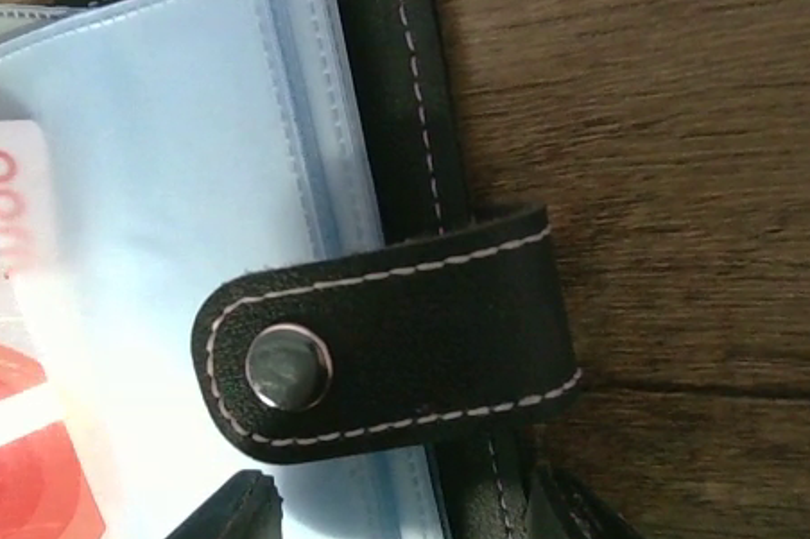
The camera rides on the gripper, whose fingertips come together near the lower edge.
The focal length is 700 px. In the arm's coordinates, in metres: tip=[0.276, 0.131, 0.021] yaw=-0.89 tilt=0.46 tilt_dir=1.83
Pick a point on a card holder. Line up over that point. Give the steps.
Card holder: pixel (441, 325)
Spot straight below the gripper: (404, 513)
Error right in the picture: about 0.010 m
Error up in the picture: about 0.033 m
Picture right, in the arm's axes = (cos(yaw), sin(yaw)) = (cos(-0.89), sin(-0.89)) = (0.629, -0.777)
Picture up, in the arm's axes = (-sin(yaw), cos(yaw)) = (0.777, 0.629)
Move = error right * picture right + error up * picture up = 0.010 * (0.629, -0.777) + 0.033 * (0.777, 0.629) = (0.032, 0.013) m
New position = tip + move = (0.276, 0.131) + (0.032, 0.013) = (0.308, 0.144) m
Distance to move = sqrt(0.032^2 + 0.013^2) = 0.035 m
Lined up already (within 0.02 m)? 0.035 >= 0.02, so no
